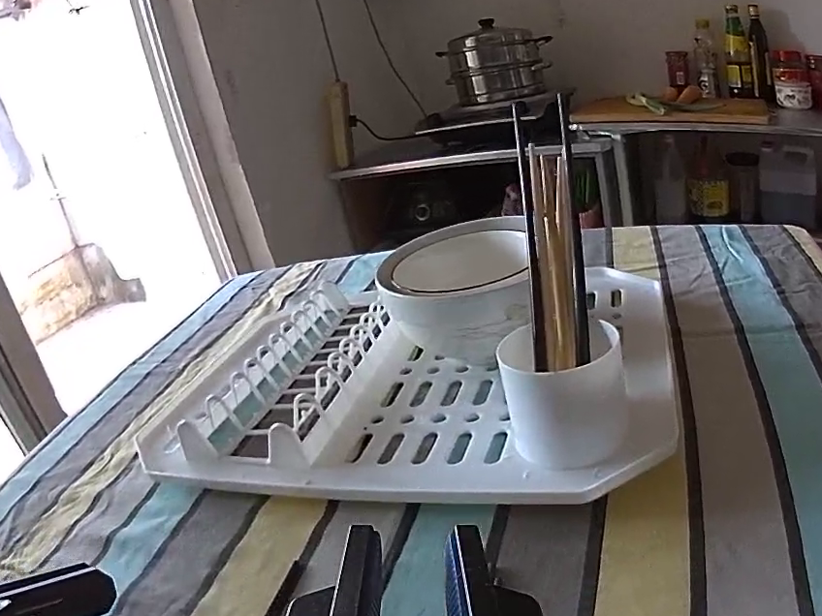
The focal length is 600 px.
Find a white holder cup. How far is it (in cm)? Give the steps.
Position in the image: (569, 415)
Opposite edges: (506, 401), (625, 388)
Span in pixels = √((625 - 506)² + (401 - 388)²) = 120 px
Real span ≈ 6.4 cm
Distance = focal length × real span / span in pixels = 600 × 6.4 / 120 = 32.0 cm
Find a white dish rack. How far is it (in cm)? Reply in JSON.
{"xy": [381, 415], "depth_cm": 41.4}
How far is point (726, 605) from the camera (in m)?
0.226
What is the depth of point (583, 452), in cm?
30.5
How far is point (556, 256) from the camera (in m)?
0.334
